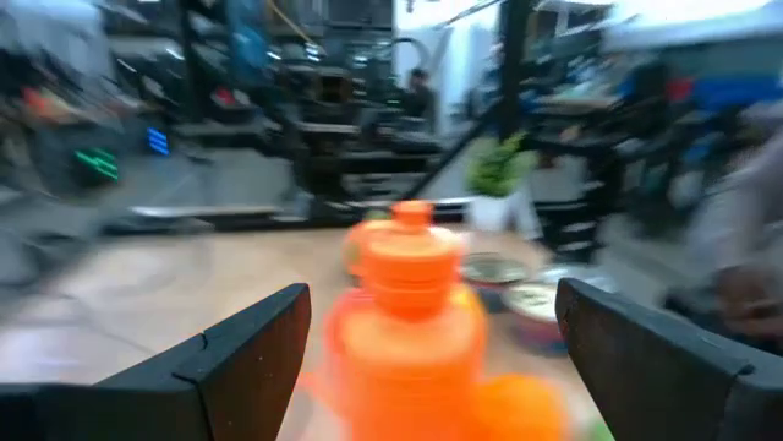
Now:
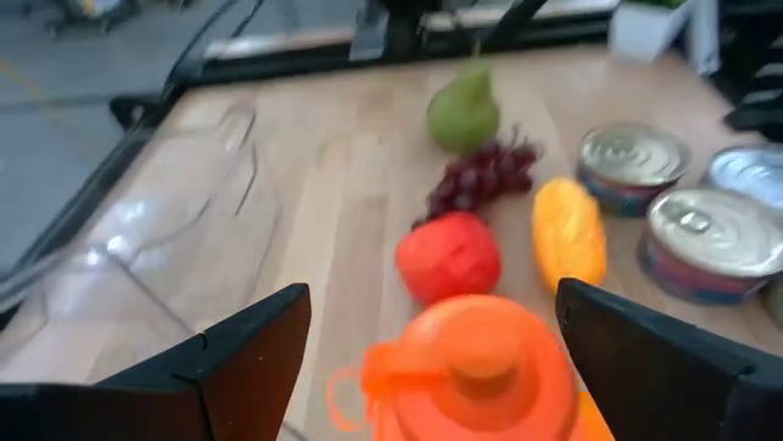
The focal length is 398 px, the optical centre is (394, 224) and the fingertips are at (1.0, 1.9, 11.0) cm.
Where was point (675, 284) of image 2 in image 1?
[536, 341]
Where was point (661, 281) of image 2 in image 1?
[527, 342]
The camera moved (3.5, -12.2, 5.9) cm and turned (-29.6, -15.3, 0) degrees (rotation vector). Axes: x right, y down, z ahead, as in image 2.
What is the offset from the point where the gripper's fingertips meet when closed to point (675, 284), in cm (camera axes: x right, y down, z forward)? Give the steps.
Same point in image 1: (536, 341)
Lens distortion: small
Without the rotation = (536, 341) rotated by (29.6, 15.3, 0) degrees = (670, 131)
Shift in y = 131 - 284 = -153 px
Pixels from centre = 131 - 224 = -93 px
Depth = (focal length * move down - pixels from centre * move ahead) / shift = (398 * (-12.2) - (-93) * 5.9) / (-153) = (-4855.6 - (-548.7)) / (-153) = -4306.9 / (-153) = 28.1 cm
Right of the camera: about 20.1 cm
Down from the camera: about 4.3 cm
Offset = (right, down, depth) - fingertips = (20.1, 4.3, 28.1) - (1.0, 1.9, 11.0) = (19.1, 2.4, 17.1) cm
If I closed now, would that point be between the fingertips? no
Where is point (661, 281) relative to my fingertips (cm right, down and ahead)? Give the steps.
Same point in image 1: (527, 342)
Lens distortion: small
Without the rotation = (527, 342) rotated by (29.6, 15.3, 0) degrees = (658, 132)
Shift in y = 132 - 281 = -149 px
Pixels from centre = 132 - 224 = -92 px
Depth = (focal length * move down - pixels from centre * move ahead) / shift = (398 * (-12.2) - (-92) * 5.9) / (-149) = (-4855.6 - (-542.8)) / (-149) = -4312.8 / (-149) = 28.9 cm
Right of the camera: about 19.6 cm
Down from the camera: about 4.2 cm
Offset = (right, down, depth) - fingertips = (19.6, 4.2, 28.9) - (1.0, 1.9, 11.0) = (18.6, 2.3, 17.9) cm
If I closed now, would that point be between the fingertips? no
